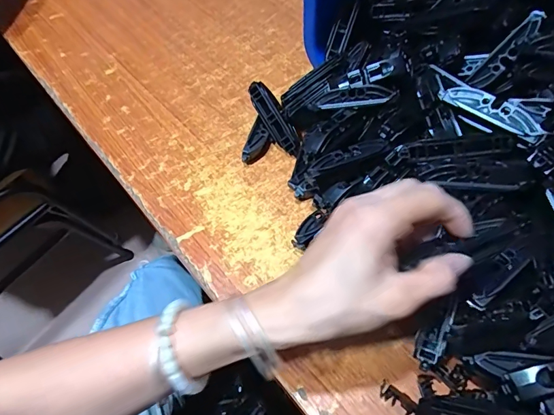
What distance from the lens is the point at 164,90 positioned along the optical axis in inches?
18.32

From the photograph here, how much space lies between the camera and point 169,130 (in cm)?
43.3

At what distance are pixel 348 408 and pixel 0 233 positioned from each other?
686mm

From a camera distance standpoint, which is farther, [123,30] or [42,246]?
[42,246]

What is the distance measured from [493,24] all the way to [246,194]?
26.7 centimetres

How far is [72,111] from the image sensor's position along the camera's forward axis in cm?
45.6

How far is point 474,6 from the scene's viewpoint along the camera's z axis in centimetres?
35.5

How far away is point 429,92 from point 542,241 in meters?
0.143

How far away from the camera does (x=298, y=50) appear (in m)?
0.497

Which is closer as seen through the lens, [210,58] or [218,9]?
[210,58]

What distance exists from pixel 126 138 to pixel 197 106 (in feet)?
0.277

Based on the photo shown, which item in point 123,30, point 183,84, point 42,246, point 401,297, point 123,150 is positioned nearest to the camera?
point 401,297

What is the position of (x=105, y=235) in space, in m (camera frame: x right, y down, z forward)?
(-0.379, 0.063, 0.891)

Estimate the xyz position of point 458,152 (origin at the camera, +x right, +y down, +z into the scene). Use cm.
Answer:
(13.9, -4.2, 30.8)

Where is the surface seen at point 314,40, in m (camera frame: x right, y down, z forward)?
(0.039, -0.176, 0.425)

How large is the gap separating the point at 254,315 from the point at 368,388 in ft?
0.382

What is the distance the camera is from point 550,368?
23.9cm

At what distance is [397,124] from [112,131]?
297mm

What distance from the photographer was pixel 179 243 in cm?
36.1

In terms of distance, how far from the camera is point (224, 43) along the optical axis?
0.512m

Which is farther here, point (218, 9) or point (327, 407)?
point (218, 9)

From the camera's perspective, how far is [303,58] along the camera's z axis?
0.488 metres

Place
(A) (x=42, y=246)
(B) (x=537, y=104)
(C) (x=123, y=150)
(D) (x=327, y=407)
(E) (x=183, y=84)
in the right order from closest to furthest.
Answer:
(D) (x=327, y=407) < (B) (x=537, y=104) < (C) (x=123, y=150) < (E) (x=183, y=84) < (A) (x=42, y=246)
